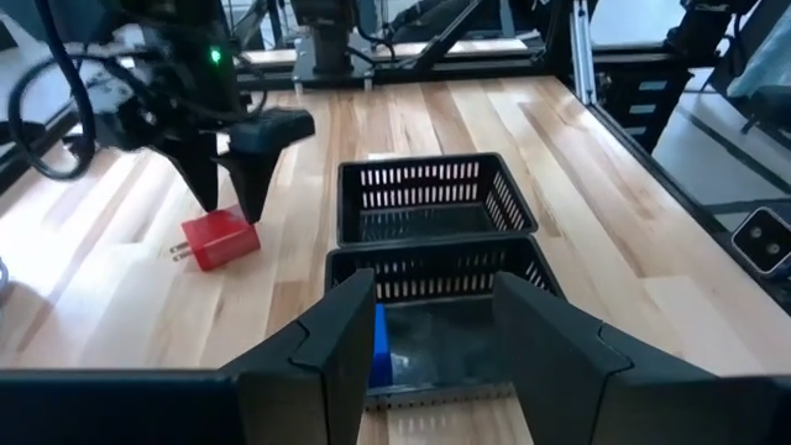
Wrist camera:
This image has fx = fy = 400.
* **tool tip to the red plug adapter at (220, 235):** 30 cm
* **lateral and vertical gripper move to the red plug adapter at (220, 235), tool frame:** left by 17 cm; down by 8 cm
